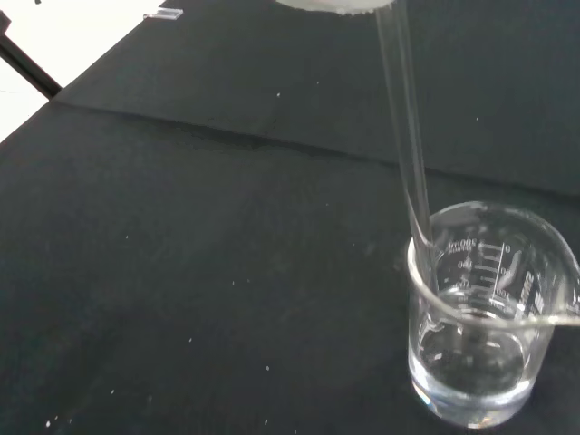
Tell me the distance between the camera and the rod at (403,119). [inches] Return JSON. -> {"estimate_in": 18.3}
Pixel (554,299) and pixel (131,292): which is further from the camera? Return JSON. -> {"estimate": "pixel (131,292)"}
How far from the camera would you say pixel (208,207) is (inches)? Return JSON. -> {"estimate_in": 16.5}
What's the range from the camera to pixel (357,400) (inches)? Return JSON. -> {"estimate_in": 11.9}
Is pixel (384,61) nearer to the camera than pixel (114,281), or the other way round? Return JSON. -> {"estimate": "pixel (114,281)"}
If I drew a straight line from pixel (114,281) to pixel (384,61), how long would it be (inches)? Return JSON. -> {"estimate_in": 12.4}
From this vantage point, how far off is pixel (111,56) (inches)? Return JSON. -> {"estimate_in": 23.6}
